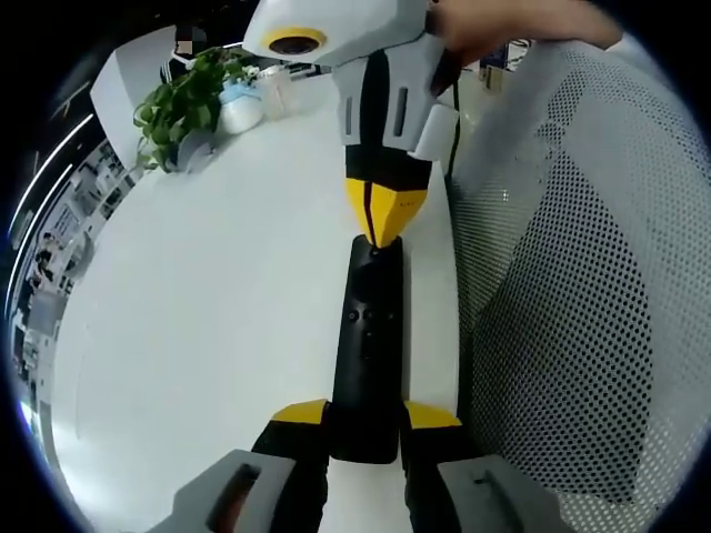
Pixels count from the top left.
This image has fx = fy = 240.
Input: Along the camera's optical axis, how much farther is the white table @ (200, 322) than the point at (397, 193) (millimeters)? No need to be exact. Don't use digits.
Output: Forty-nine millimetres.
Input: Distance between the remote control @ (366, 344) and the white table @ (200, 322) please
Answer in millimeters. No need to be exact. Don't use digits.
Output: One hundred forty-nine millimetres.
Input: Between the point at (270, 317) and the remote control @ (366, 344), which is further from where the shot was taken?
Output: The point at (270, 317).
